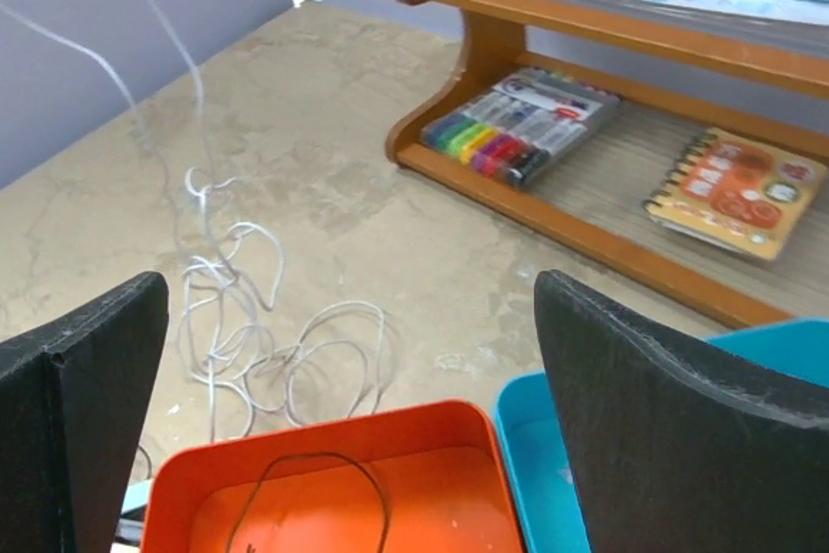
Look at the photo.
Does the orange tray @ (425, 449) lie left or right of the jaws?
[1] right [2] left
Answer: 1
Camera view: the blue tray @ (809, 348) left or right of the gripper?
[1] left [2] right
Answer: 2
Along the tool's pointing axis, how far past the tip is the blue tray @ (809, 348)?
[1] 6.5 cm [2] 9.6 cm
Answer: 1
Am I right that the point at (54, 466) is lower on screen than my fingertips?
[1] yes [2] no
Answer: 1
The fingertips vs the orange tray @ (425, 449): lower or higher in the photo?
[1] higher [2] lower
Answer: 1
